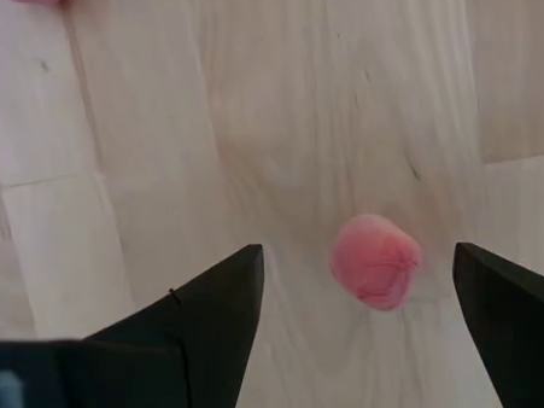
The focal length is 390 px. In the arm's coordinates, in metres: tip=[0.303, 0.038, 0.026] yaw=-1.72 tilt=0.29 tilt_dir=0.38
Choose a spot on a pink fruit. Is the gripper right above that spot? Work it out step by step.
Pink fruit: at (375, 261)
Going straight down, the gripper lands at: (360, 247)
Offset right in the image ≈ 0.006 m
Offset up in the image ≈ -0.003 m
Image right, in the arm's axes = (cos(yaw), sin(yaw)) = (cos(-1.72), sin(-1.72)) = (-0.149, -0.989)
Image up, in the arm's axes = (-sin(yaw), cos(yaw)) = (0.989, -0.149)
Move = offset right × image right + offset up × image up = 0.006 × (-0.149, -0.989) + (-0.003) × (0.989, -0.149) = (-0.004, -0.005) m
Goal = tip + move = (0.303, 0.038) + (-0.004, -0.005) = (0.299, 0.033) m
Length of the move = √((-0.004)² + (-0.005)²) = 0.006 m
Lined up (within 0.02 m)? 0.006 < 0.02, so yes
